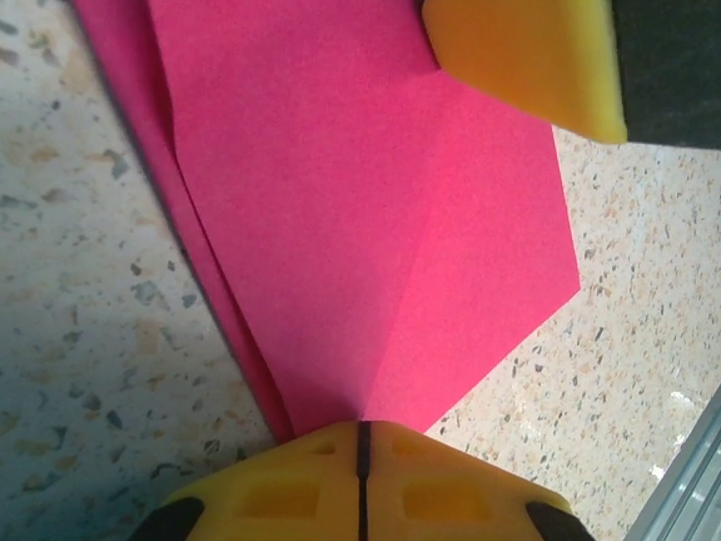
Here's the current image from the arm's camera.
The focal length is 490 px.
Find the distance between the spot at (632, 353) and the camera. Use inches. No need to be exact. ~7in
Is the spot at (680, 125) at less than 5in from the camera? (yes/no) yes
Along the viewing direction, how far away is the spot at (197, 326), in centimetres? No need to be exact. ~7cm
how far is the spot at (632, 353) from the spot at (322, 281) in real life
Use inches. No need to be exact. ~5in
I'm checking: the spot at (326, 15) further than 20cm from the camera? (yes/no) no
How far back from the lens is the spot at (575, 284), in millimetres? ~142mm
